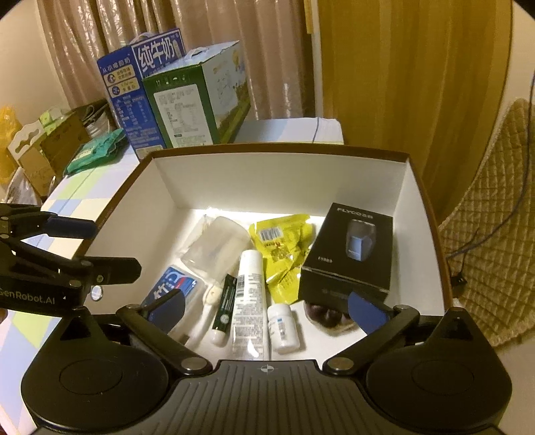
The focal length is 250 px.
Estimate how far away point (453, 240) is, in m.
0.584
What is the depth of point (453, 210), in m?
0.595
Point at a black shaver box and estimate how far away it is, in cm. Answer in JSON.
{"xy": [350, 250], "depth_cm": 22.8}
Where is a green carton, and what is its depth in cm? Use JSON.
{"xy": [197, 100], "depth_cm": 39.0}
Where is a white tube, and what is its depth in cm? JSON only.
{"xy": [249, 301], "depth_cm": 25.8}
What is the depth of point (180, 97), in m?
0.388
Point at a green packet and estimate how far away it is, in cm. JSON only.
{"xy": [97, 150], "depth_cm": 55.2}
